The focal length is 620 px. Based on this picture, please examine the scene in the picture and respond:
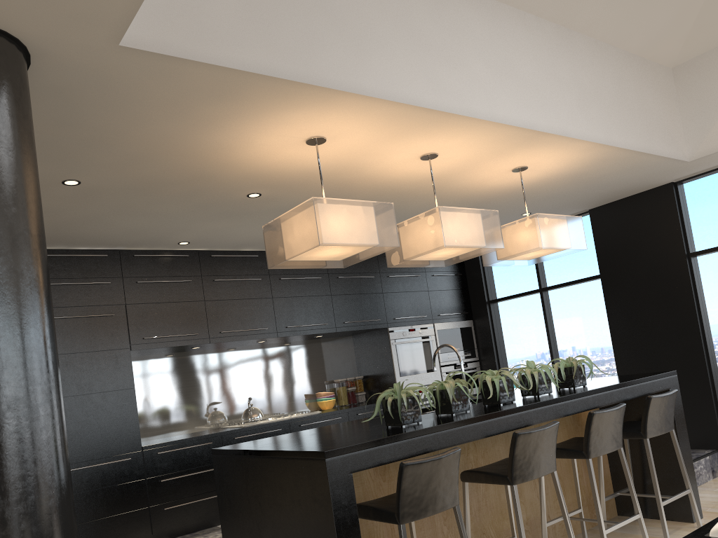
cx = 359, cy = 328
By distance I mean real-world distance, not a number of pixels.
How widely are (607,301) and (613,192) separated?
1.16 meters

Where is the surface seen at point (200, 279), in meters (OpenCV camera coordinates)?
(-1.47, -0.46, 5.73)

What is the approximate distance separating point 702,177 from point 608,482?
9.83 feet

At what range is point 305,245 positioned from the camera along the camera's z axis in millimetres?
3232

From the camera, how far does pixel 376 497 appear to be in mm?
3454

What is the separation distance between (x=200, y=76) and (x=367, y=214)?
43.3 inches

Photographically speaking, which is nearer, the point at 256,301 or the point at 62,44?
the point at 62,44

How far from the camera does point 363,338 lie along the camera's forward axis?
290 inches

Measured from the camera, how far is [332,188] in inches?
178

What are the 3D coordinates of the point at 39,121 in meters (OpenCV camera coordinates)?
(-1.48, -0.96, 2.86)

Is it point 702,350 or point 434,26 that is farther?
point 702,350

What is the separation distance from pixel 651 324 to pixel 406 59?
4052 mm

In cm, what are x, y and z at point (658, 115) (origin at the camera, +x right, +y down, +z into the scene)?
(240, -171, 497)

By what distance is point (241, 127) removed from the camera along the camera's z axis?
128 inches

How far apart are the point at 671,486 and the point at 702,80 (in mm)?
3277

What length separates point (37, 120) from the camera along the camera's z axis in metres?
2.85

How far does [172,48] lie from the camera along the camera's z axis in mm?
2485

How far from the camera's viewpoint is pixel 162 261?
218 inches

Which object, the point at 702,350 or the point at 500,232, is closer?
the point at 500,232

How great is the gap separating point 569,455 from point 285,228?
7.14 feet

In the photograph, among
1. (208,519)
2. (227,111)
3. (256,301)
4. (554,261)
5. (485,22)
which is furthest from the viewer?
(554,261)

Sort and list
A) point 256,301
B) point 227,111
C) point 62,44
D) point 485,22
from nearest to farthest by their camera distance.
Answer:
point 62,44
point 227,111
point 485,22
point 256,301

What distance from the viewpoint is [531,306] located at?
7289mm
